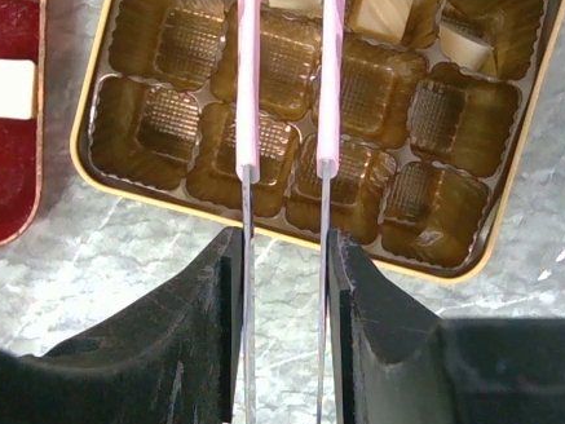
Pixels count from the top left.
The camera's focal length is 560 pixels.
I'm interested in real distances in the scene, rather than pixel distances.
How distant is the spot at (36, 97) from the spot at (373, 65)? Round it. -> I get 16 centimetres.
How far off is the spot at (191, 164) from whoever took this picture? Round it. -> 26 centimetres.
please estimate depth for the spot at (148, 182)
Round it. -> Close to 24 centimetres.
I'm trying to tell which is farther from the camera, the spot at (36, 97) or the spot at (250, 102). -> The spot at (36, 97) lies farther out.
